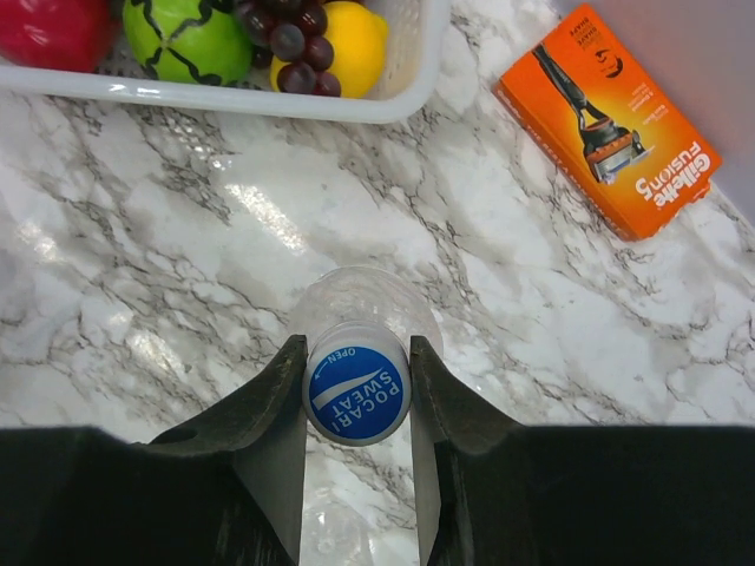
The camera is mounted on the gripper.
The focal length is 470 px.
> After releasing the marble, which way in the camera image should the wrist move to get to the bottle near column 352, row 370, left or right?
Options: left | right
right
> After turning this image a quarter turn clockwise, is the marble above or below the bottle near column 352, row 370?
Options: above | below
above
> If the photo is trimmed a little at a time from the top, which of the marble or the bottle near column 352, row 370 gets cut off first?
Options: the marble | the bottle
the marble
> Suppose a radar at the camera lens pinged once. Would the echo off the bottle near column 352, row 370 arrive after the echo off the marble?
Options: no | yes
no
